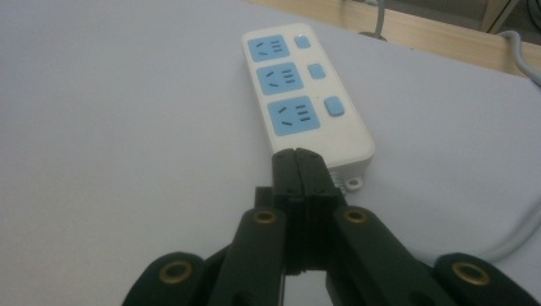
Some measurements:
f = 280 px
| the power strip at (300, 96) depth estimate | 22.2 cm |
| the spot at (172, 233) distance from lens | 19.6 cm |
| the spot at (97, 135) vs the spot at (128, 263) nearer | the spot at (128, 263) |
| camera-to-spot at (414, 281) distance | 5.2 cm |
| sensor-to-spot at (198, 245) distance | 19.1 cm |
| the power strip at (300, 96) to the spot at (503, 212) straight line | 16.8 cm |
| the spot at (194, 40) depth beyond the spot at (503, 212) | 12.1 cm |
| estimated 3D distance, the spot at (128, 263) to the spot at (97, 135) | 12.3 cm |
